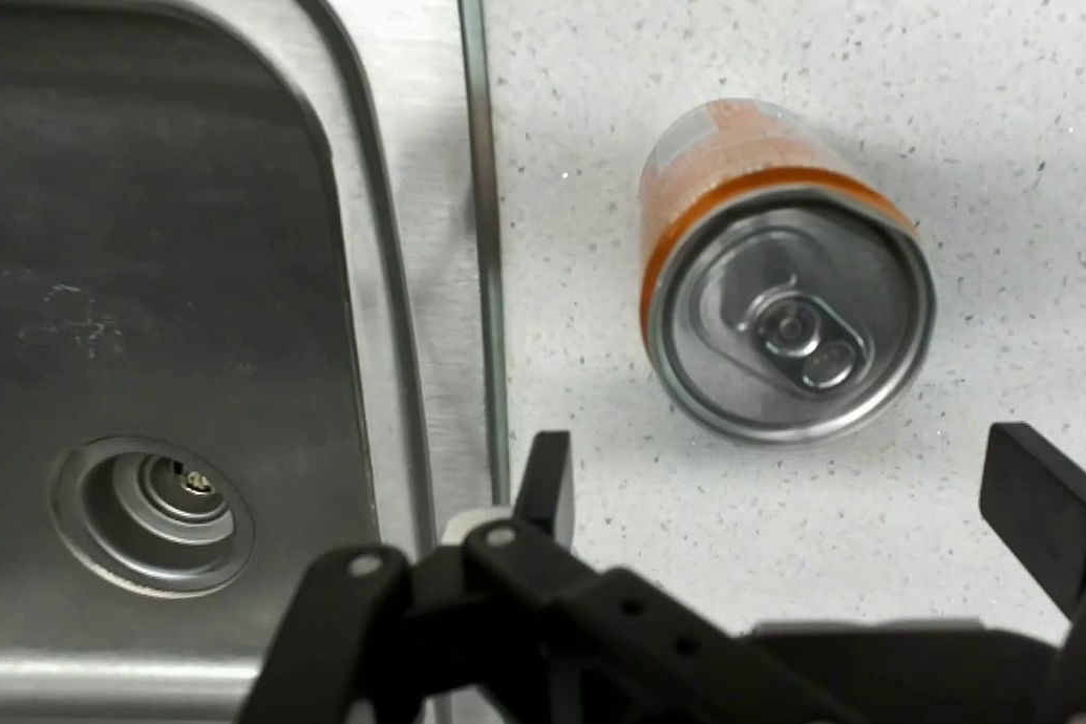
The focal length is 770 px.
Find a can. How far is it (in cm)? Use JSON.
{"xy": [787, 286], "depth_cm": 14.1}
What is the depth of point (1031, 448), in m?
0.143
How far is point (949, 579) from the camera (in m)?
0.308
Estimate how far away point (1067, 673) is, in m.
0.077
